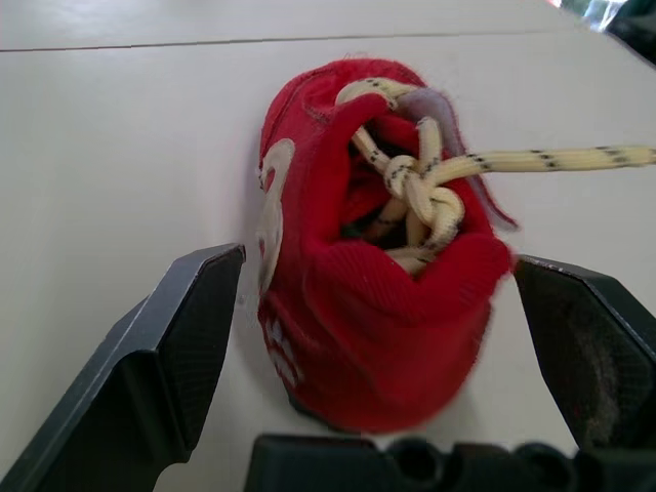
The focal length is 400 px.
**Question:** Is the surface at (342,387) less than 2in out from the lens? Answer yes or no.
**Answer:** No

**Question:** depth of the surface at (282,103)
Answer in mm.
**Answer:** 135mm

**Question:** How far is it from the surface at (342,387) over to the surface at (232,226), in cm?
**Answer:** 7.4cm

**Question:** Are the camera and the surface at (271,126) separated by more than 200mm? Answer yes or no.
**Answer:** No

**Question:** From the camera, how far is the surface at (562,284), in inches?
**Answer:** 3.1in

